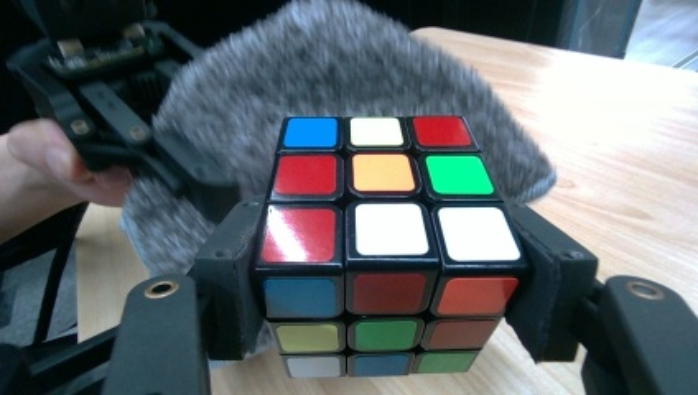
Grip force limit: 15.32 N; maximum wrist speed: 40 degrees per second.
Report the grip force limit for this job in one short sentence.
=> The grip force limit is 15.32 N.
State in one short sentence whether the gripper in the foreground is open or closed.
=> The gripper is partly open, with its jaws closed around the sides of the cube.
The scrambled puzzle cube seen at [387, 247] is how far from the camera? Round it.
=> 0.07 meters
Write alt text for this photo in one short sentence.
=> Gripper jaws hold a scrambled puzzle cube above a wooden table with a fuzzy grey cloth behind it.
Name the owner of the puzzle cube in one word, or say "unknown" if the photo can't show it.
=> Unknown
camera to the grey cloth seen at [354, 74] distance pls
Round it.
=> 0.13 meters
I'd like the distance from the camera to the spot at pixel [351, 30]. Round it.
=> 0.12 meters
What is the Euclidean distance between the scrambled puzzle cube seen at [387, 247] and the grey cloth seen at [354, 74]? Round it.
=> 0.08 meters
